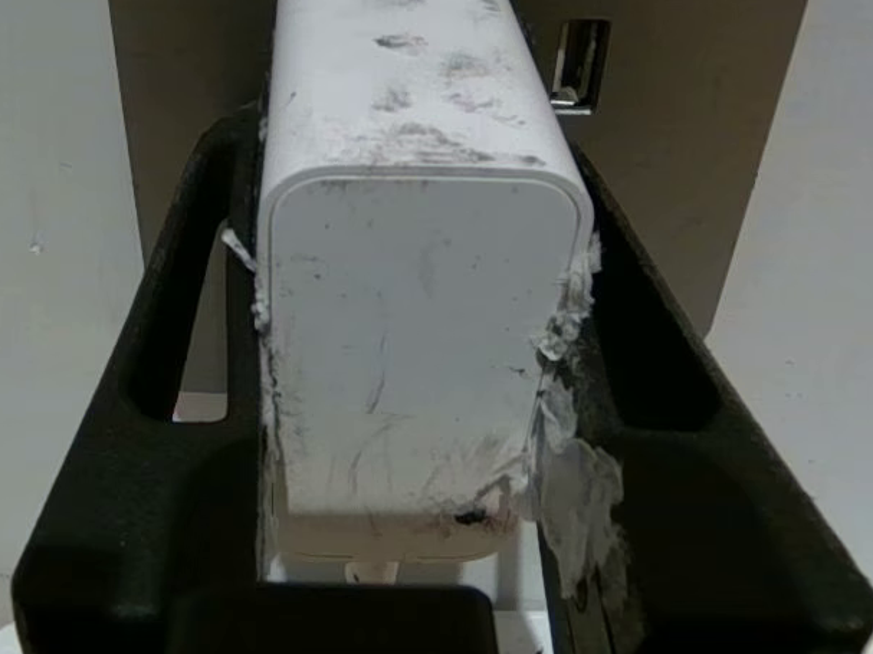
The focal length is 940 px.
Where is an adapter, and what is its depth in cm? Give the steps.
Pixel: (419, 260)
Edge pixels: (256, 262), (596, 262)
Size in the image = 596 − 256 = 340 px
Real size ≈ 3.2 cm
Distance = focal length × real size ÷ size in the image = 940 × 3.2 ÷ 340 = 8.8 cm
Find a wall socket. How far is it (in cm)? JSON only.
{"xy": [719, 88], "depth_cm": 12.5}
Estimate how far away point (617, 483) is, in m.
0.07
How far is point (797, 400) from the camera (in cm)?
16.0
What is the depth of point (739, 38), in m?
0.12
